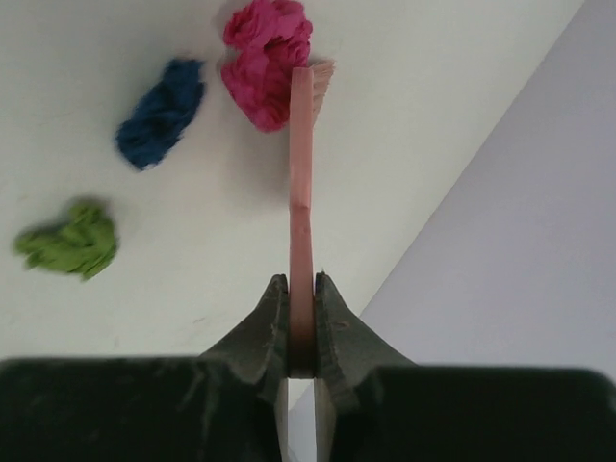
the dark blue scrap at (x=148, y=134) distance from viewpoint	0.192 m
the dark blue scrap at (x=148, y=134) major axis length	0.058 m
